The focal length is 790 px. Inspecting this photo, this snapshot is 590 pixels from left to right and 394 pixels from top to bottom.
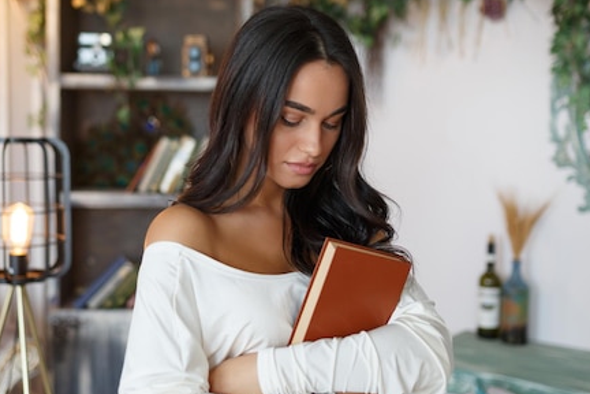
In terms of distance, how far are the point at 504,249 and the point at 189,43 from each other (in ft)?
4.47

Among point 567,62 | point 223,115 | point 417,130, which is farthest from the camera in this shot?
point 417,130

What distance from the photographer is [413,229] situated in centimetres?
295

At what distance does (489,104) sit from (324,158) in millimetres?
1608

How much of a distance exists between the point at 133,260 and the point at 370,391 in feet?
6.87

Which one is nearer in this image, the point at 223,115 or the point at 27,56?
the point at 223,115

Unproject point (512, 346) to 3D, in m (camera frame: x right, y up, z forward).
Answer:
(0.70, -0.48, 2.57)

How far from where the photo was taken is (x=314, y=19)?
1.24 metres

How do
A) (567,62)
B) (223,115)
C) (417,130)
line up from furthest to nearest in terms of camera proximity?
1. (417,130)
2. (567,62)
3. (223,115)

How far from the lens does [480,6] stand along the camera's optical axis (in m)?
2.73

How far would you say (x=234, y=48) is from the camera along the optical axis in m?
1.23

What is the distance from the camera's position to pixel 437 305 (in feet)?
9.50

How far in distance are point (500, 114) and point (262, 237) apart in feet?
5.24

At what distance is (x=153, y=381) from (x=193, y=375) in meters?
0.06

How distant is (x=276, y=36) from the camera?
1.20 m

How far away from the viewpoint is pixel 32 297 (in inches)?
124

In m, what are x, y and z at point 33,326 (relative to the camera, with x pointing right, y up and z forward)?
(-0.76, -0.37, 2.25)

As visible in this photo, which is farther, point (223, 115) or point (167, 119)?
point (167, 119)

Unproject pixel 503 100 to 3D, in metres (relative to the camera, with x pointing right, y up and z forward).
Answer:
(0.70, 0.33, 2.72)

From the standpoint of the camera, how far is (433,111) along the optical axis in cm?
287

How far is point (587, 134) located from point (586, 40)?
293mm

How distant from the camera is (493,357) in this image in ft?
7.93

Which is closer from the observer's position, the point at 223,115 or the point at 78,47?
the point at 223,115
